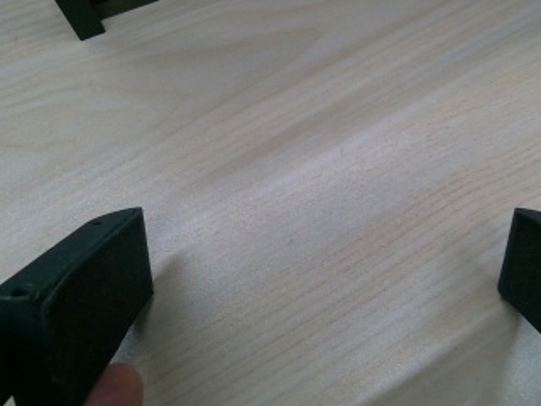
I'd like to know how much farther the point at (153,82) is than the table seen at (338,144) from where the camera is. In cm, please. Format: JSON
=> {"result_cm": 2.7}
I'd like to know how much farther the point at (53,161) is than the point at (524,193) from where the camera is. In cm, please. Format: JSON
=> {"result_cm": 2.6}
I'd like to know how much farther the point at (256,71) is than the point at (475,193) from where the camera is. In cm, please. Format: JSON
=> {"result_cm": 3.9}
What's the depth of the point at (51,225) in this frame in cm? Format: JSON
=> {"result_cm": 14.6}
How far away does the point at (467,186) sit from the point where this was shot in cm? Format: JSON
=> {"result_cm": 14.4}
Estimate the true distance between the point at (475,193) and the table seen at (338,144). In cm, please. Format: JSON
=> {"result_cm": 5.9}
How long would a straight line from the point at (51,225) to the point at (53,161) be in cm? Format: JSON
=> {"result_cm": 3.6}
